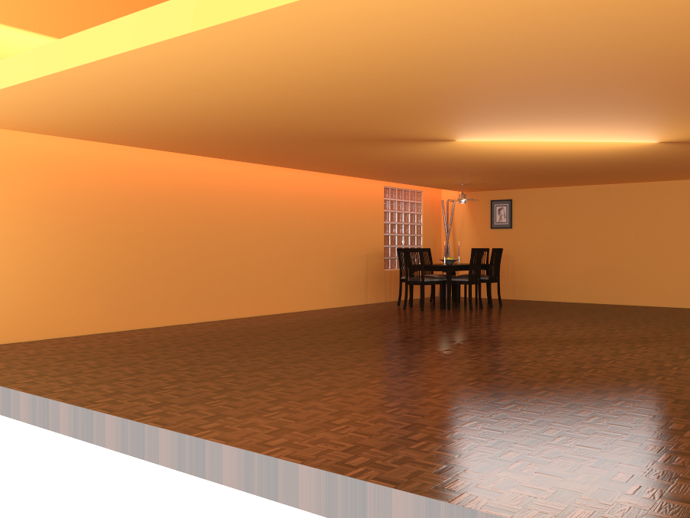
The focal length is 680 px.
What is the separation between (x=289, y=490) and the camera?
8.37 ft

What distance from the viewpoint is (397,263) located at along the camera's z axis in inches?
405

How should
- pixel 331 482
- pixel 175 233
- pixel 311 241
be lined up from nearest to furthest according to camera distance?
pixel 331 482 → pixel 175 233 → pixel 311 241

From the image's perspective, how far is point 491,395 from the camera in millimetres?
3671

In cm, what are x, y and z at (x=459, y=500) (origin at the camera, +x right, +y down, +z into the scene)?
(36, 76, 214)

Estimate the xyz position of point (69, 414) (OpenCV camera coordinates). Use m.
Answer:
(-1.41, 0.80, 3.51)

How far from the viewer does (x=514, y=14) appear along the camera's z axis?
8.63 feet

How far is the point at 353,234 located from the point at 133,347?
4.43 meters

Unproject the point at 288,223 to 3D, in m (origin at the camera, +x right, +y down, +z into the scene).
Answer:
(-0.69, -0.44, 8.39)

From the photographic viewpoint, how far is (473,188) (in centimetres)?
1029

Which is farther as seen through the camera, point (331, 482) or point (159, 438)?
point (159, 438)

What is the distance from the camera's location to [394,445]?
108 inches

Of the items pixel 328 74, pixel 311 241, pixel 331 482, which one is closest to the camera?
pixel 331 482

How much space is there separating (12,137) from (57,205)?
0.68m

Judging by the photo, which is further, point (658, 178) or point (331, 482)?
point (658, 178)

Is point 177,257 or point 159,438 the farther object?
point 177,257

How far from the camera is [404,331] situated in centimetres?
652

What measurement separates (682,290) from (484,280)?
104 inches

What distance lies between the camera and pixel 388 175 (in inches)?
334

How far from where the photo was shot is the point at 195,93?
4023mm

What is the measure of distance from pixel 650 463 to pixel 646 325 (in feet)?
16.1

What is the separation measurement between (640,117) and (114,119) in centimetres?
371

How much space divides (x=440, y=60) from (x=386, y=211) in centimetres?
677
